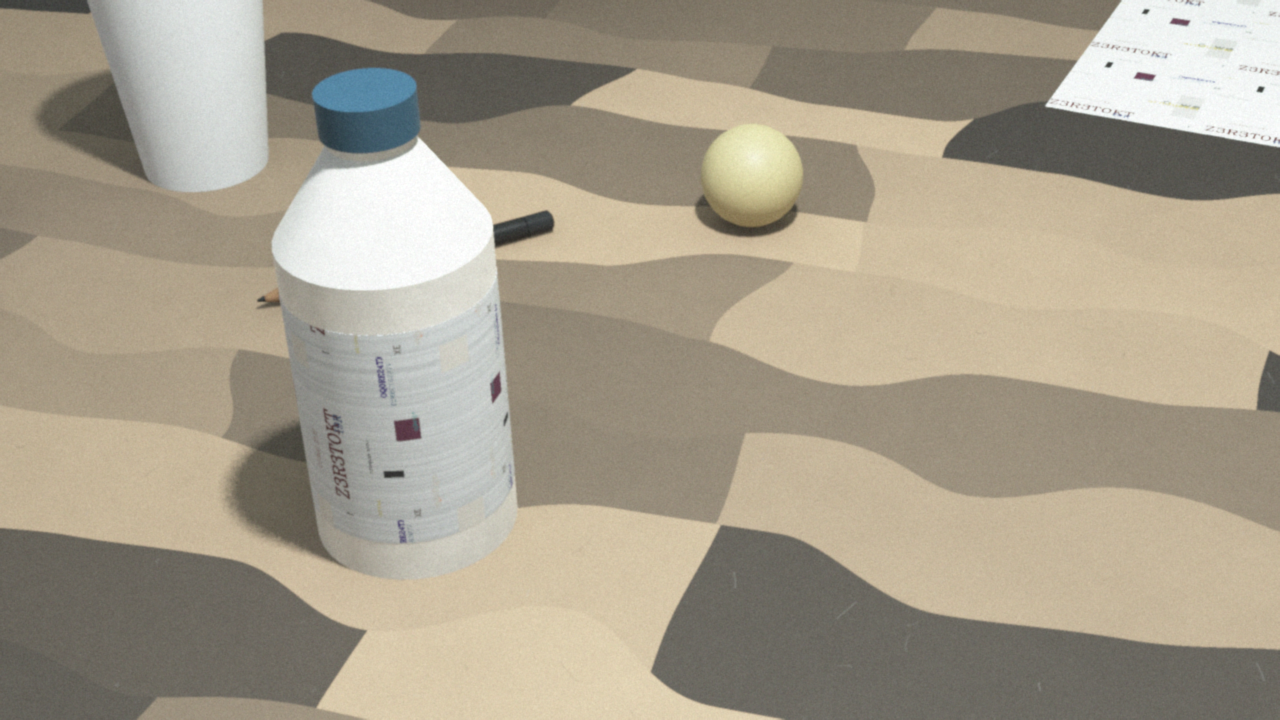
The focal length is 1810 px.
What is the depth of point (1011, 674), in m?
0.54
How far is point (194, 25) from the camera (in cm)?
75.9
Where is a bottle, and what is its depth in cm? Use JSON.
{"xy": [395, 341], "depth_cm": 53.1}
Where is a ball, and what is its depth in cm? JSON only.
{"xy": [751, 175], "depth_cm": 73.8}
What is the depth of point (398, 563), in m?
0.58
